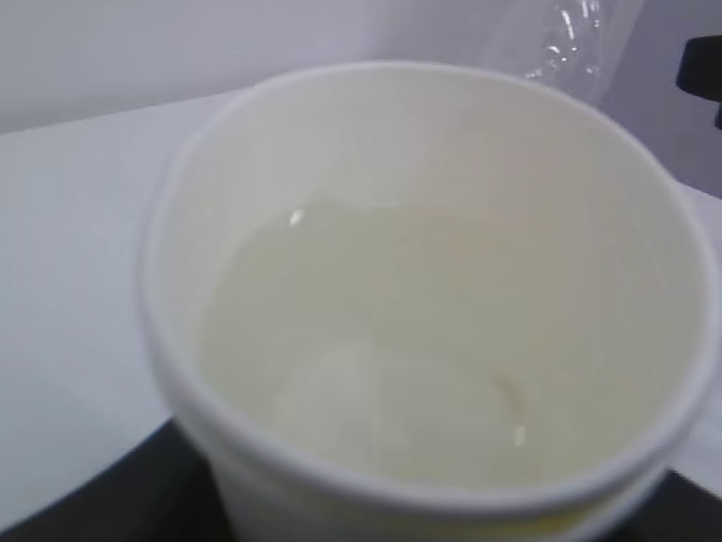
The camera is separated from pixel (335,6) by 493 millimeters.
From the viewpoint of this photo, pixel (6,380) is 196 millimeters away.
Measured from the camera, pixel (643,58) is 1109 millimeters away.
From the look of it, pixel (112,442) is 187 millimeters from the camera.
From the viewpoint of this photo, pixel (149,28) is 379 millimeters away.
